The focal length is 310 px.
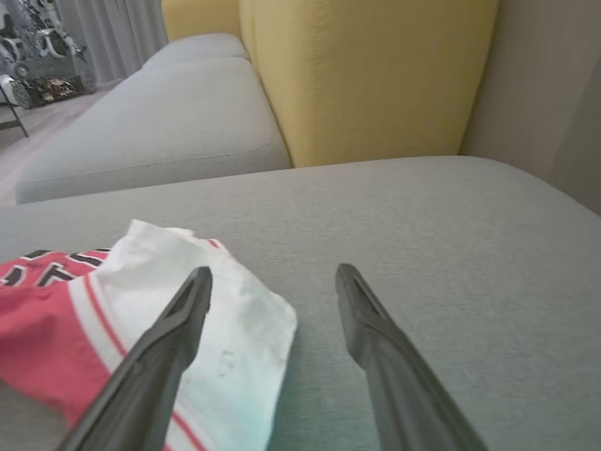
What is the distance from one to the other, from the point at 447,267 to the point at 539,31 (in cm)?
42.1

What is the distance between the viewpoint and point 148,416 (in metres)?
0.06

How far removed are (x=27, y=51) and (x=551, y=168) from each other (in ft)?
12.97

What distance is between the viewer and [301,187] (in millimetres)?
381

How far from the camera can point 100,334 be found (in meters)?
0.15

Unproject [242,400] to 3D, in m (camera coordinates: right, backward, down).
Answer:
(-0.027, -0.134, 0.081)

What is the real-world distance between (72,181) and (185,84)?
1.729ft

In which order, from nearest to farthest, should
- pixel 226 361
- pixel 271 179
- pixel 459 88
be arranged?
pixel 226 361 < pixel 271 179 < pixel 459 88

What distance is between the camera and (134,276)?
0.17 metres

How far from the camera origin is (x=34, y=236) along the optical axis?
12.10 inches

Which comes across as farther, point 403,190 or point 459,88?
point 459,88

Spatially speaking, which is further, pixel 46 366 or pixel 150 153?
pixel 150 153

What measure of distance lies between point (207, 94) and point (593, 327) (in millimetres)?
871

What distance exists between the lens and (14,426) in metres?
0.15

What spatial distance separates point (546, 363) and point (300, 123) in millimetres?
505

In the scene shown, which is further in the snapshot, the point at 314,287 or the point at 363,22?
the point at 363,22

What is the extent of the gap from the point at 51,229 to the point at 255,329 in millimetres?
301

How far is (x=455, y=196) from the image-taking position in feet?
1.16

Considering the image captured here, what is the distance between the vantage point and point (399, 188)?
0.37m

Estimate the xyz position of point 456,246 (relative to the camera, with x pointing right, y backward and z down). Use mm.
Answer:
(136, -282, 19)

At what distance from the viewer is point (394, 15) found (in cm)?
46.3

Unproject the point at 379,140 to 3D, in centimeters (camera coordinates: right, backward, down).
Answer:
(13.6, -57.0, -14.8)

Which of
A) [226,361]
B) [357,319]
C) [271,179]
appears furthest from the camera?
[271,179]
